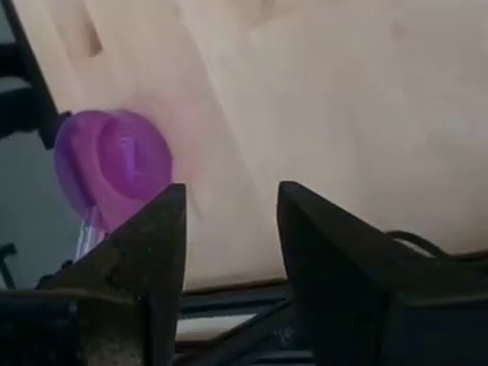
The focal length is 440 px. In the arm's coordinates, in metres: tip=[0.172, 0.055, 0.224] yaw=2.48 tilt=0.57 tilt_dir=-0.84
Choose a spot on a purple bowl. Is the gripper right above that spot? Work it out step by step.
Purple bowl: pixel (111, 153)
Spot straight below the gripper: (383, 77)
Gap right in the image ≈ -0.244 m
Gap up in the image ≈ -0.097 m
Image right, in the arm's axes = (cos(yaw), sin(yaw)) = (cos(2.48), sin(2.48)) = (-0.789, 0.614)
Image up, in the arm's axes = (-sin(yaw), cos(yaw)) = (-0.614, -0.789)
Move = gap right × image right + gap up × image up = -0.244 × (-0.789, 0.614) + (-0.097) × (-0.614, -0.789) = (0.252, -0.073) m
New position = tip + move = (0.172, 0.055) + (0.252, -0.073) = (0.424, -0.018) m
Distance to move = √(0.252² + (-0.073)²) = 0.262 m
Lined up (within 0.02 m)? 0.262 ≥ 0.02, so no
